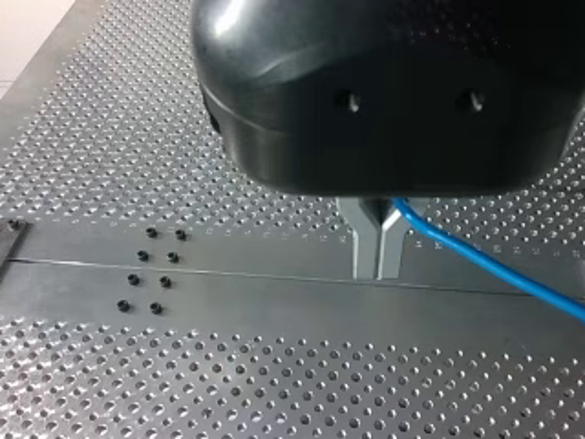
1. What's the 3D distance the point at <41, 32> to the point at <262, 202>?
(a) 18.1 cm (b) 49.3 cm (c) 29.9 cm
b
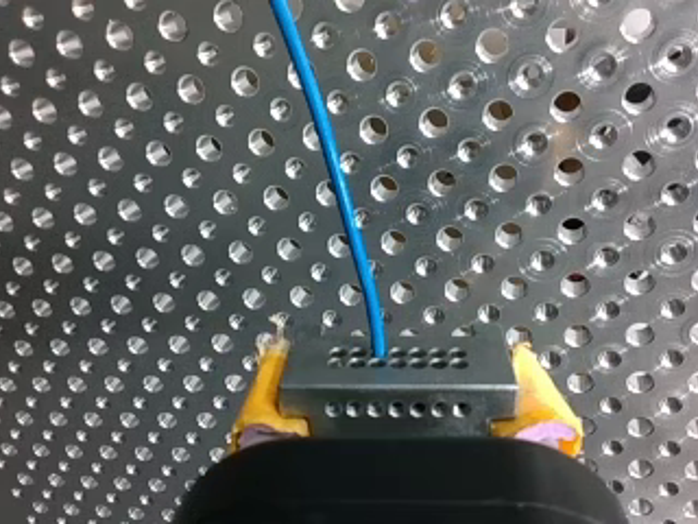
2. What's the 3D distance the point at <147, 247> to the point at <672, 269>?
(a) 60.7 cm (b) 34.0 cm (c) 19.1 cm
c
